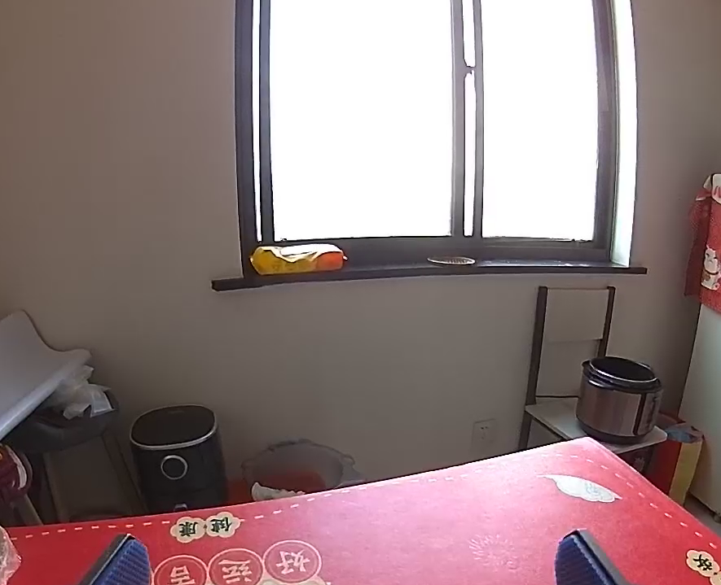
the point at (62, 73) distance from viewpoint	1.08 m
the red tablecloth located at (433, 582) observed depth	0.52 m
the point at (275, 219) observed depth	1.45 m
